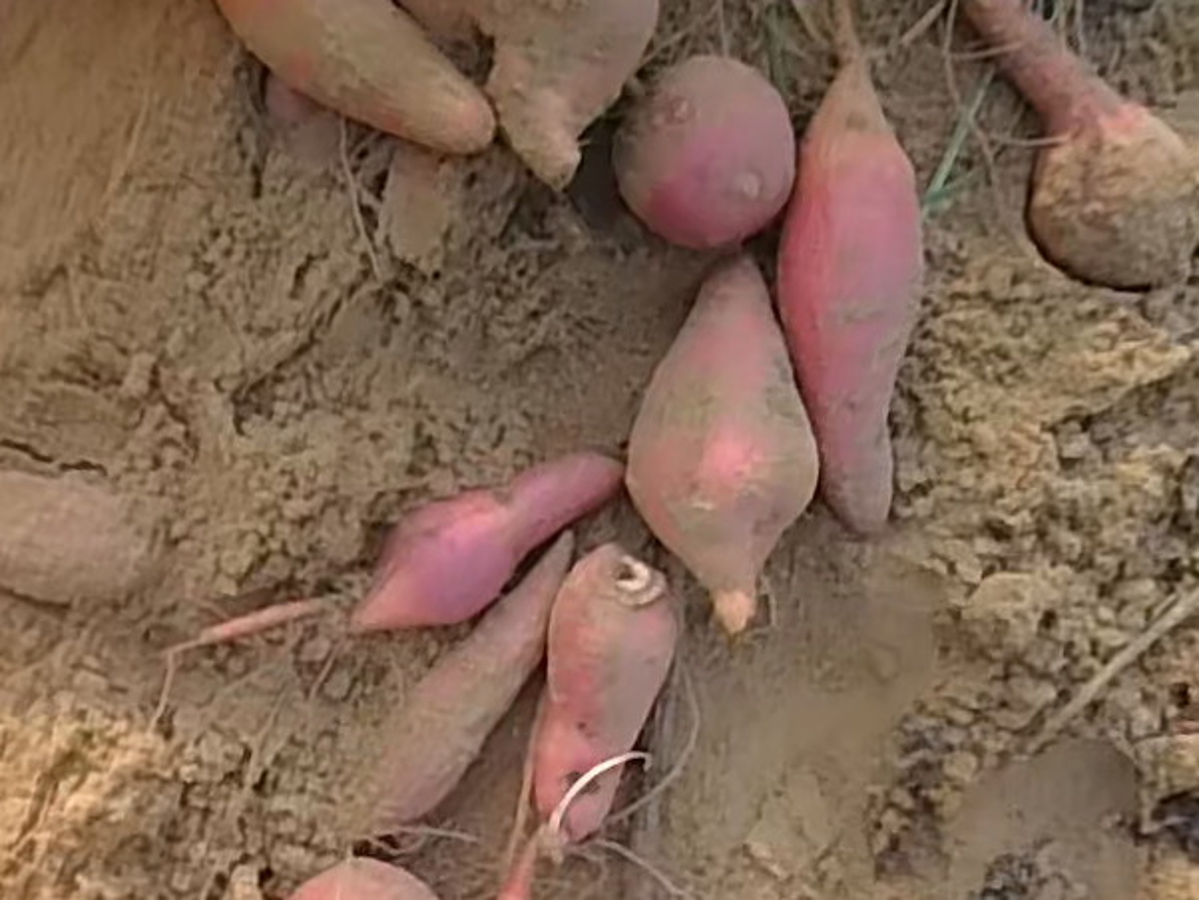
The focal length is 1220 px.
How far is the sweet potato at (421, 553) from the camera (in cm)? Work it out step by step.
Edges: (195, 644), (623, 465)
Physical size ≈ 17.0 cm
Size in pixels = √((623 - 195)² + (644 - 465)²) = 464 px
Depth = focal length · physical size / size in pixels = 1220 · 17.0 / 464 = 44.7 cm
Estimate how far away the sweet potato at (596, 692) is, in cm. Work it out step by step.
Edges: (632, 554), (543, 821)
Physical size ≈ 10.6 cm
Size in pixels = √((632 - 543)² + (821 - 554)²) = 281 px
Depth = focal length · physical size / size in pixels = 1220 · 10.6 / 281 = 46.0 cm
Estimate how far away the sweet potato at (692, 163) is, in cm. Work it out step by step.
Edges: (702, 54), (702, 248)
Physical size ≈ 7.1 cm
Size in pixels = 248 - 54 = 194 px
Depth = focal length · physical size / size in pixels = 1220 · 7.1 / 194 = 44.6 cm
